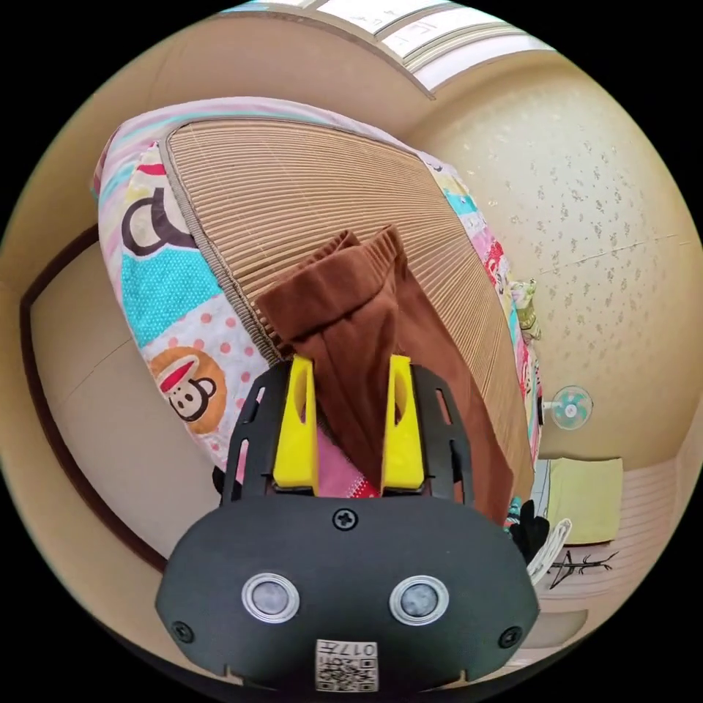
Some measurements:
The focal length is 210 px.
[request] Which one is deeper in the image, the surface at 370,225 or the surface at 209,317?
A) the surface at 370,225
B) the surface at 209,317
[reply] A)
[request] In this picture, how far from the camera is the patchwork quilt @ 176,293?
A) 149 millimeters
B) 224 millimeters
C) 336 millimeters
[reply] A)
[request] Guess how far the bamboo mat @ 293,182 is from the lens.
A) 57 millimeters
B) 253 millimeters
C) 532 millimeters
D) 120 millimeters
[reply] B)
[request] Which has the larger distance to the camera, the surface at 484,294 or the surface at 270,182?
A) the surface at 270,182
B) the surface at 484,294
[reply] B)
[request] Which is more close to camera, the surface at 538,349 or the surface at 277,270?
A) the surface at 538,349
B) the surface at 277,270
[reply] B)
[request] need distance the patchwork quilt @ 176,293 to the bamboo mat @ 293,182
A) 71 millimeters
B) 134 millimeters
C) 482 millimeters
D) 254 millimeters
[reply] D)
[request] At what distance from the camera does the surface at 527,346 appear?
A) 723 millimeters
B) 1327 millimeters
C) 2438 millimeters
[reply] B)
